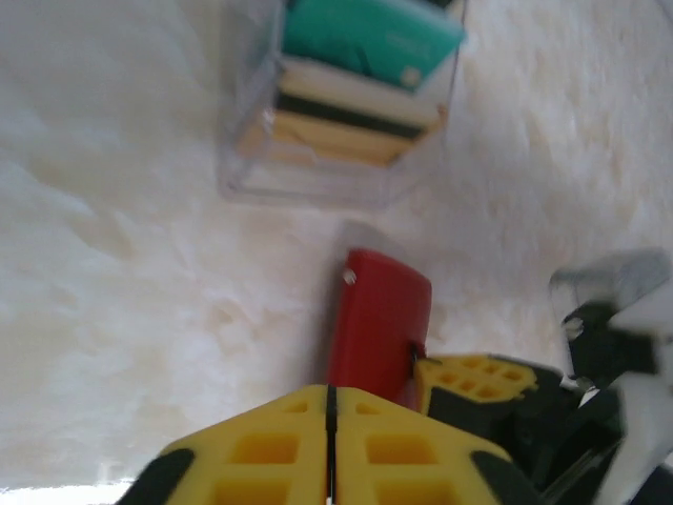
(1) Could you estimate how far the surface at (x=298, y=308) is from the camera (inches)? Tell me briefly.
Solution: The surface at (x=298, y=308) sits 9.0 in from the camera.
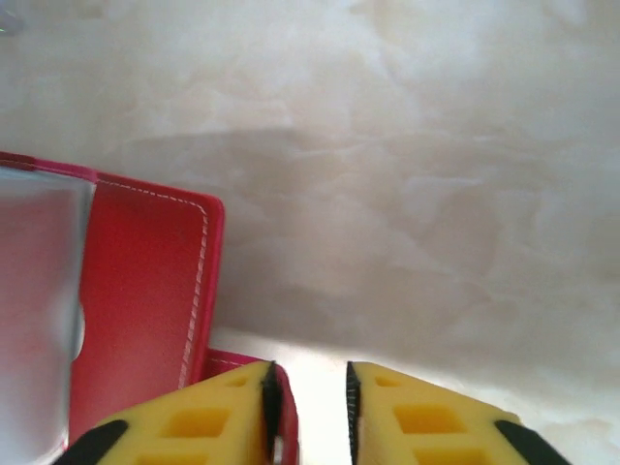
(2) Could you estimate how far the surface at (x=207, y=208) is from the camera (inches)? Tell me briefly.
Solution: The surface at (x=207, y=208) sits 3.9 in from the camera.
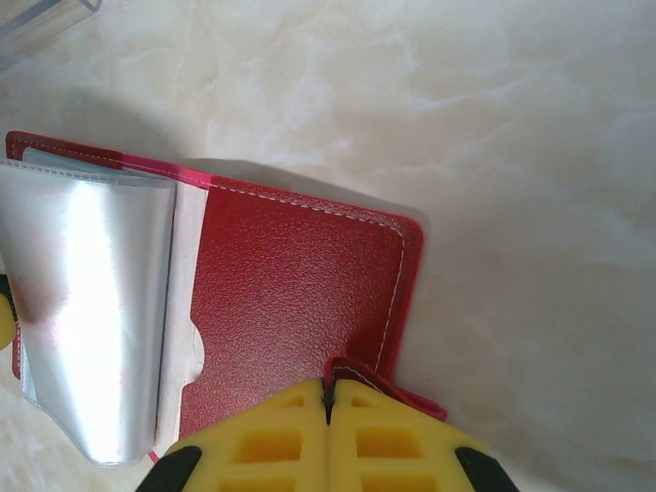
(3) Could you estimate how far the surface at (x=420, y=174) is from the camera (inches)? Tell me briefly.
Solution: The surface at (x=420, y=174) sits 3.6 in from the camera.
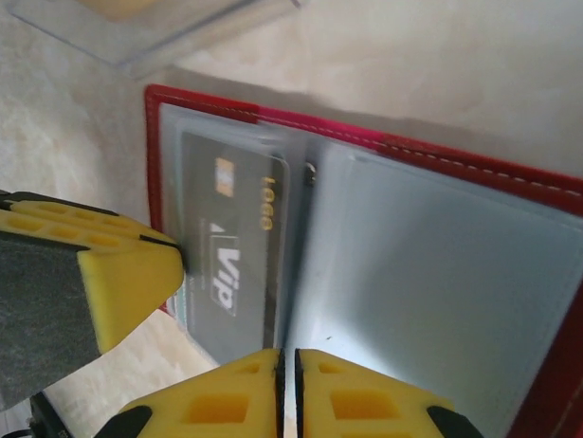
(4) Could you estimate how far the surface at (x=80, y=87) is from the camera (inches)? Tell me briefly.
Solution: The surface at (x=80, y=87) sits 8.4 in from the camera.
